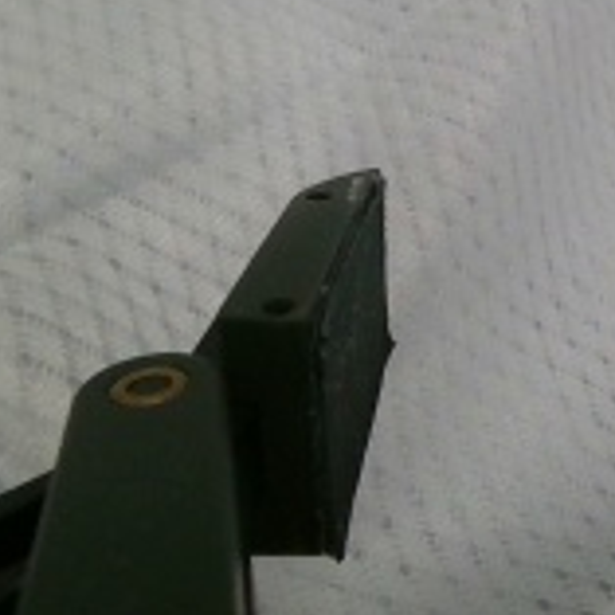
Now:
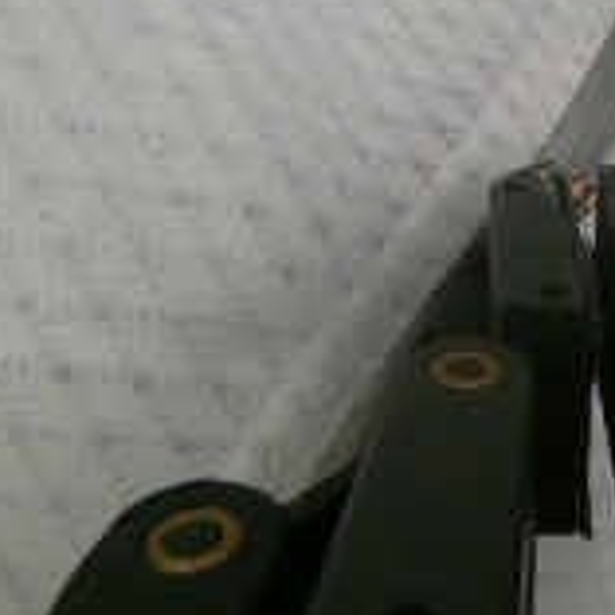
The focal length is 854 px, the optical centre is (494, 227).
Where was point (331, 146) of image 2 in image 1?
out of view
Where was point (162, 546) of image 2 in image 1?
on the gripper
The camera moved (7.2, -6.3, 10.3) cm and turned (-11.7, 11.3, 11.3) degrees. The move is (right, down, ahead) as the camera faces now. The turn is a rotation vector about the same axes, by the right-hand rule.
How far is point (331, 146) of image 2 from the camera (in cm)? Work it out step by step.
Match in image 1: out of view, so can't triangulate
Depth ≈ 11.7 cm
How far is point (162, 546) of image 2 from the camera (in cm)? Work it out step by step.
Match in image 1: it moves with the camera, so can't triangulate
Depth ≈ 5.6 cm
